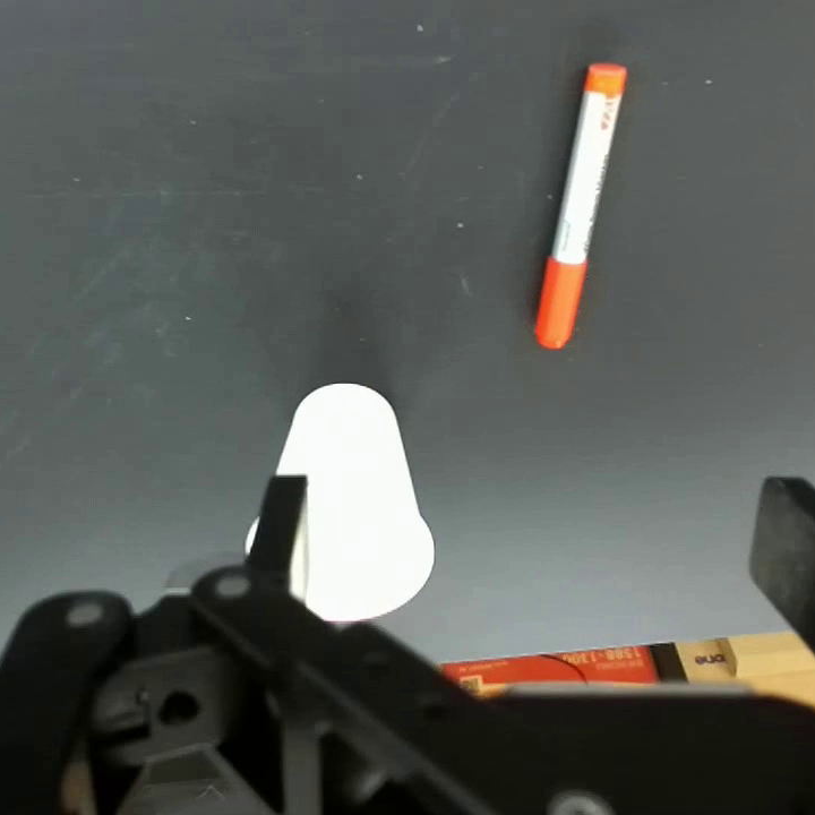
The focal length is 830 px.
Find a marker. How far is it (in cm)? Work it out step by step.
Pixel: (566, 264)
Edges: (549, 346), (609, 64)
Size in the image = √((609 − 549)² + (346 − 64)²) = 288 px
True size ≈ 14.1 cm
Depth = focal length × true size ÷ size in the image = 830 × 14.1 ÷ 288 = 40.6 cm
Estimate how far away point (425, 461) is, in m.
0.51
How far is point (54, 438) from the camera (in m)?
0.49
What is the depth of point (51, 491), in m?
0.52
